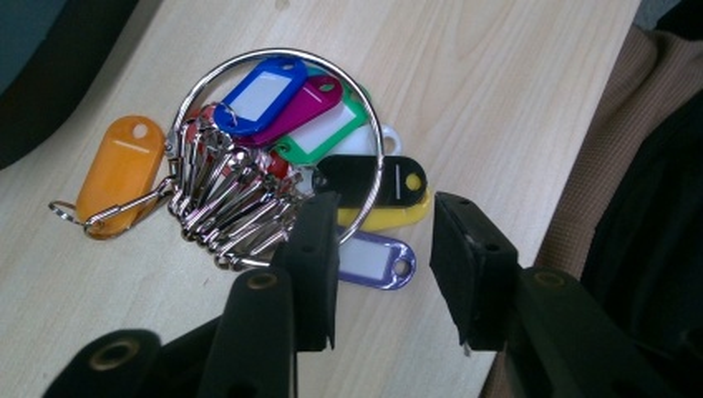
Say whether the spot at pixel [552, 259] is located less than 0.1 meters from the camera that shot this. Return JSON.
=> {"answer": false}
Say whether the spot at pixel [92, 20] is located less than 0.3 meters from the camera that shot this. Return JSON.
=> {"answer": true}
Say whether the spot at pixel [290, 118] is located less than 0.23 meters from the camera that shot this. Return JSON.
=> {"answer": true}
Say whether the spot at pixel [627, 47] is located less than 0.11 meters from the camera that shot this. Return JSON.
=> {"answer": false}
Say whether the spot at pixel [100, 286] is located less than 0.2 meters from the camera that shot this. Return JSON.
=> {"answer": true}
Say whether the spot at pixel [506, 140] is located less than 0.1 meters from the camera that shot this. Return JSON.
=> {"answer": false}
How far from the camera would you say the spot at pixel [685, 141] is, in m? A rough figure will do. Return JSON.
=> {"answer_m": 0.23}
